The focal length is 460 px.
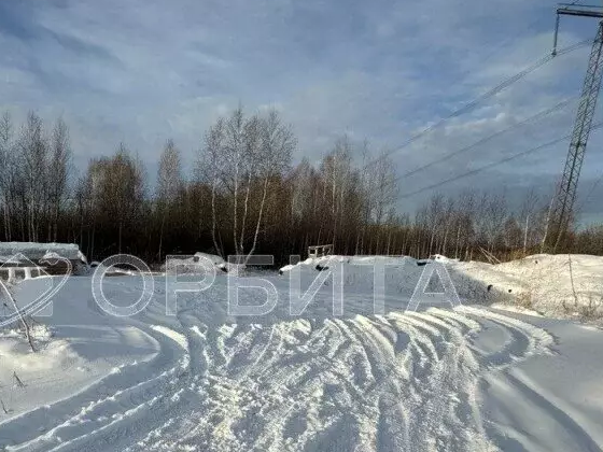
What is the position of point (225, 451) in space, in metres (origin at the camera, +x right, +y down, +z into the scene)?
(-0.53, 1.59, 3.00)

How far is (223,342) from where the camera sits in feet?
20.3

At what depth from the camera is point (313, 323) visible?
790cm

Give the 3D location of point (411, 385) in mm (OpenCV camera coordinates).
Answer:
(1133, 1712, 4943)

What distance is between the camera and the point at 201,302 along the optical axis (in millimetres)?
9335

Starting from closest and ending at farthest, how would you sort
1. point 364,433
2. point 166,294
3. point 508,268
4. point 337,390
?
point 364,433 < point 337,390 < point 166,294 < point 508,268

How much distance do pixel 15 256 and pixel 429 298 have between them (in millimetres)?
13272

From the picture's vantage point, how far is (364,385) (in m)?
4.80

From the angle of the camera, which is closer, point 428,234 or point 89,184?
point 89,184

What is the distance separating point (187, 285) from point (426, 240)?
30875 mm

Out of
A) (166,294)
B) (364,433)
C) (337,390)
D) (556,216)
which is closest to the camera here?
(364,433)

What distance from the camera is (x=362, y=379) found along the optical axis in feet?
16.5

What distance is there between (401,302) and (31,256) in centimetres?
1395

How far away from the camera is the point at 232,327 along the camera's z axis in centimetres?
715

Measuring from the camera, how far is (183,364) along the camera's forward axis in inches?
199

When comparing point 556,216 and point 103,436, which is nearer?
point 103,436

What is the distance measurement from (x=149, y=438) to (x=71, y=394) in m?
1.10

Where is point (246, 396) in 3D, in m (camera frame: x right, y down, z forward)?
(-0.53, 1.63, 4.17)

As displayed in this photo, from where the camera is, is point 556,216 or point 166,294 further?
point 556,216

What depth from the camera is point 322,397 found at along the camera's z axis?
14.1ft

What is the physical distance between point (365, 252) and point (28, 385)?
3312cm

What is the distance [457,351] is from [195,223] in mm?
27259

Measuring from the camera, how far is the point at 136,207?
106 ft
